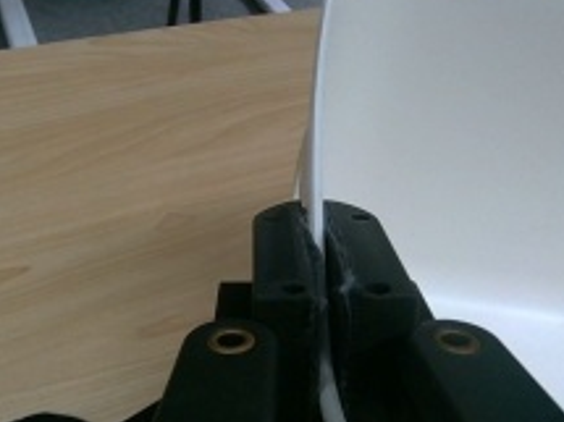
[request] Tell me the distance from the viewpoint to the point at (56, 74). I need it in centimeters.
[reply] The depth is 37 cm.
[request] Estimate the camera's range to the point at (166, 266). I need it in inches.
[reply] Approximately 11 in.
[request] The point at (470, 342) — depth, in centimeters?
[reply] Approximately 7 cm.
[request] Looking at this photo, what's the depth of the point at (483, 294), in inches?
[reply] It's roughly 10 in from the lens.
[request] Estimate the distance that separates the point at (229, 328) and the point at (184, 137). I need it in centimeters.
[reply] roughly 28 cm
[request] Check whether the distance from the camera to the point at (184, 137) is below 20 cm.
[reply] no
